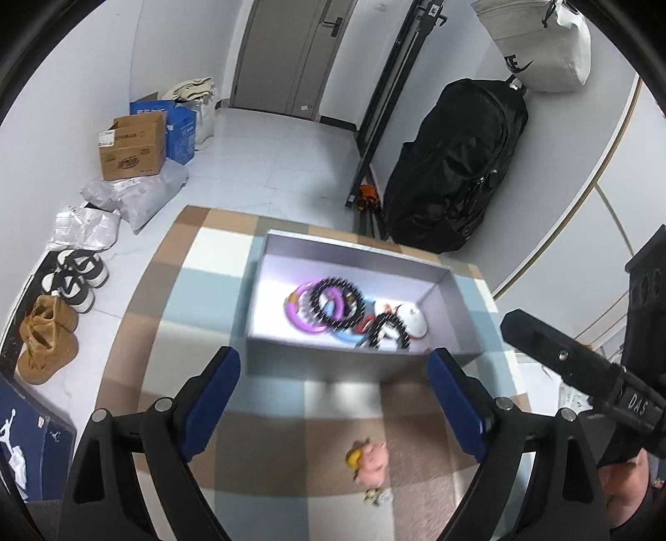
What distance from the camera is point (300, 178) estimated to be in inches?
49.10

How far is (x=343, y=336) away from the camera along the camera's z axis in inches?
8.72

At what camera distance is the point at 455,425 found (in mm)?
73

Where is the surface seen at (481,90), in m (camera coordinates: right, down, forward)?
(0.288, -0.374, 0.325)

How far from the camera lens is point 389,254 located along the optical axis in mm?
226

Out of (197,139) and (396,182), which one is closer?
(396,182)

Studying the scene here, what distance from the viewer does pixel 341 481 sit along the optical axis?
5.72 inches

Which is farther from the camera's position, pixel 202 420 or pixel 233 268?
pixel 233 268

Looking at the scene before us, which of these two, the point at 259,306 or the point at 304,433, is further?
the point at 259,306

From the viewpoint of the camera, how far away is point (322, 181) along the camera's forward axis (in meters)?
1.295

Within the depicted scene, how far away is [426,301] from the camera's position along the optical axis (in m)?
0.271

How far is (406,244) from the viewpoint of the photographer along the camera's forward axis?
22.61 inches

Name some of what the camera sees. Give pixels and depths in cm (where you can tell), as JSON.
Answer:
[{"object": "open grey box", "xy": [316, 366], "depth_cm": 17.0}, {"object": "small pink figure charm", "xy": [372, 460], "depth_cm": 14.5}, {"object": "purple ring", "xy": [291, 312]}, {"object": "black backpack", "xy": [453, 166], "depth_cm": 40.9}, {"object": "checked tablecloth", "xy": [166, 333], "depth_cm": 17.7}]

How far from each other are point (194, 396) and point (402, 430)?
176mm

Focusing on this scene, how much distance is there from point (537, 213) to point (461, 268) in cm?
20.5

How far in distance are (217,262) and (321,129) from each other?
2.161 meters

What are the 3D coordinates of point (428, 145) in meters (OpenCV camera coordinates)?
(0.210, -0.301, 0.472)

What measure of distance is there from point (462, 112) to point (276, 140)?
4.795 ft
